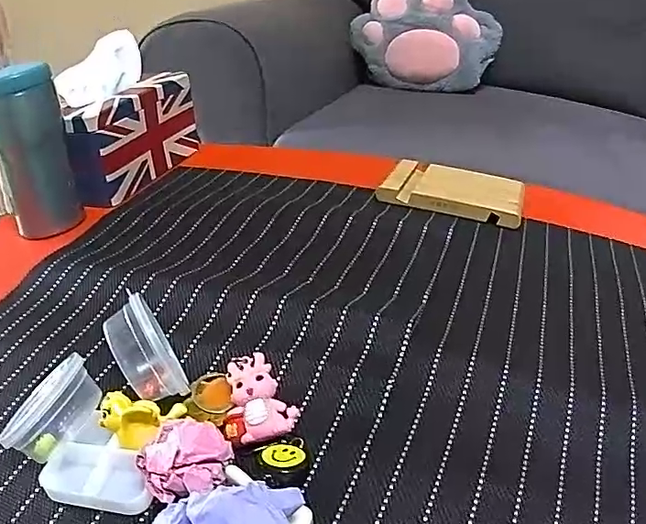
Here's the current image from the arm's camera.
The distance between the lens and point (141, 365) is 26 centimeters.
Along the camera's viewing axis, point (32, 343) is 34 centimeters out.
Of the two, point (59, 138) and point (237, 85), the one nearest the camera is point (59, 138).
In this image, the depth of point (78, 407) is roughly 25 centimeters.
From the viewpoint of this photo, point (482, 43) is 98 centimeters away.
